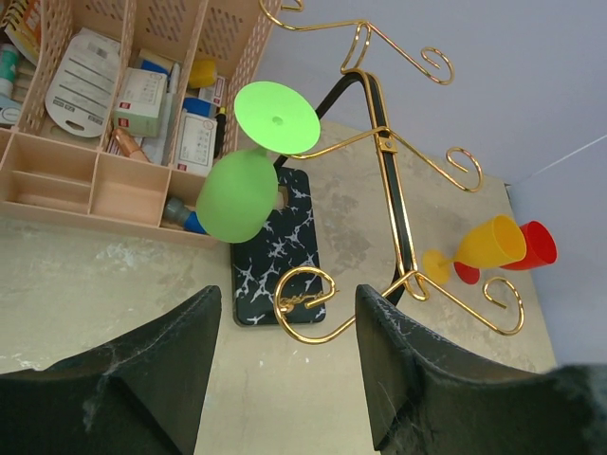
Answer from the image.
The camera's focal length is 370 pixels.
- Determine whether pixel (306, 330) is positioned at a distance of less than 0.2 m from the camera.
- no
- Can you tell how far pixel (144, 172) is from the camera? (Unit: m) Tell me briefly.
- Looks like 0.458 m.
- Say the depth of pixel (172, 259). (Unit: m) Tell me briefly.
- Estimated at 0.502 m.
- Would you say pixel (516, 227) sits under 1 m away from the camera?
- yes
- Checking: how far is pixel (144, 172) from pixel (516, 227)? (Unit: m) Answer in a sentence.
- The distance is about 0.596 m.
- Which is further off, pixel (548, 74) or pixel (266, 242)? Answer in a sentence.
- Pixel (548, 74) lies farther out.
